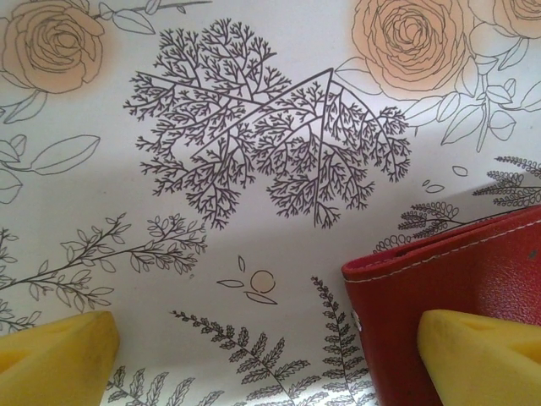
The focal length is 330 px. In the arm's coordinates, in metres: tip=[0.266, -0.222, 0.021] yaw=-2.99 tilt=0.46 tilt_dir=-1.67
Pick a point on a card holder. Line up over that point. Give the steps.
Card holder: pixel (479, 268)
Going straight down, the gripper lands at: (276, 314)
Offset right in the image ≈ 0.056 m
Offset up in the image ≈ 0.016 m
Image right, in the arm's axes = (cos(yaw), sin(yaw)) = (cos(-2.99), sin(-2.99)) = (-0.989, -0.151)
Image up, in the arm's axes = (-sin(yaw), cos(yaw)) = (0.151, -0.989)
Move = offset right × image right + offset up × image up = 0.056 × (-0.989, -0.151) + 0.016 × (0.151, -0.989) = (-0.053, -0.024) m
New position = tip + move = (0.266, -0.222) + (-0.053, -0.024) = (0.213, -0.246) m
Length of the move = √((-0.053)² + (-0.024)²) = 0.058 m
Lined up already (within 0.02 m)? 0.058 ≥ 0.02, so no
